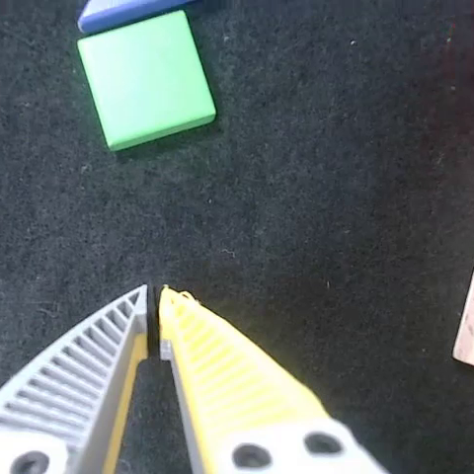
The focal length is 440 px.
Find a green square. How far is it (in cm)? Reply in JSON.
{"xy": [148, 80], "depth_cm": 15.2}
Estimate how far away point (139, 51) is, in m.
0.15
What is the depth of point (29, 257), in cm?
16.0
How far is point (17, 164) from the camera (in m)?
0.16
